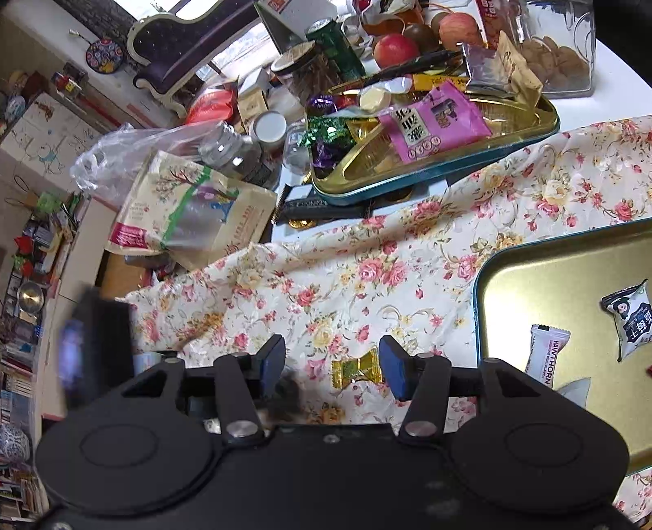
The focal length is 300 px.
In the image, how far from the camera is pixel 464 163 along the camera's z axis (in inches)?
10.93

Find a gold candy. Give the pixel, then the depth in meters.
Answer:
(357, 368), 0.286 meters

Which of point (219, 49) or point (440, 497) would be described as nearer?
point (440, 497)

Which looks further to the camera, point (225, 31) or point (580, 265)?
point (225, 31)

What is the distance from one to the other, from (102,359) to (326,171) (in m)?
0.278

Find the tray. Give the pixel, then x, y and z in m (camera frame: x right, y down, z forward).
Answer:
[542,281], at (0.185, 0.012, 0.223)

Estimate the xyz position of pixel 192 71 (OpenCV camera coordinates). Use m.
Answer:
(-1.032, -1.436, 1.704)

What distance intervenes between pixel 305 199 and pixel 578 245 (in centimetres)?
31.0

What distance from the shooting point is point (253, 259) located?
0.361 m

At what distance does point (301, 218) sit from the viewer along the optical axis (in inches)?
14.75

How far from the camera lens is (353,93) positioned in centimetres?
35.0

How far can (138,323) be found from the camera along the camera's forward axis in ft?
1.386

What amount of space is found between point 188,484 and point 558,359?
0.267 m

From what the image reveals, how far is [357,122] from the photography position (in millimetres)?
314

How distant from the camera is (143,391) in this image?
6.8 centimetres

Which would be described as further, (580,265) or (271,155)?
(271,155)

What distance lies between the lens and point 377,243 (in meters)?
0.316

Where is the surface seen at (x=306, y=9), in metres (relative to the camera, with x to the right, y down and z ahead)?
(-0.053, -0.506, 0.434)

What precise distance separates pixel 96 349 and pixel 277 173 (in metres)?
0.397
